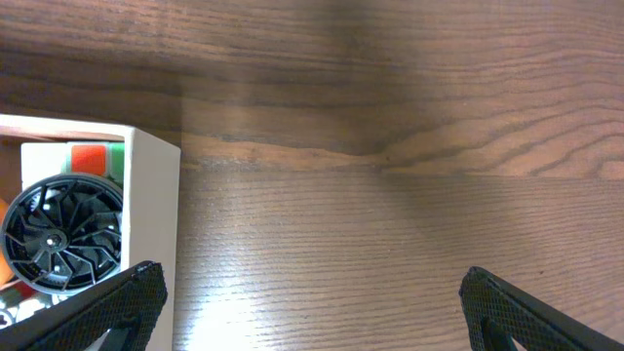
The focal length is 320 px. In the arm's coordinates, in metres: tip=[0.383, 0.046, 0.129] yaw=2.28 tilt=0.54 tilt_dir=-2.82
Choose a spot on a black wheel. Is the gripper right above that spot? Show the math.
Black wheel: pixel (61, 225)
Where the gripper would land: (267, 234)
Offset right in the picture: about -0.093 m
Offset up in the picture: about 0.015 m
Picture right, in the arm's axes = (cos(yaw), sin(yaw)) = (cos(2.28), sin(2.28)) = (-0.651, 0.759)
Picture up, in the arm's axes = (-sin(yaw), cos(yaw)) = (-0.759, -0.651)
Move = offset right * picture right + offset up * picture up = -0.093 * (-0.651, 0.759) + 0.015 * (-0.759, -0.651) = (0.049, -0.080) m
Goal = tip + move = (0.383, 0.046) + (0.049, -0.080) = (0.432, -0.034) m
Length of the move = sqrt(0.049^2 + (-0.080)^2) = 0.094 m
Lined up (within 0.02 m)? 0.094 >= 0.02, so no
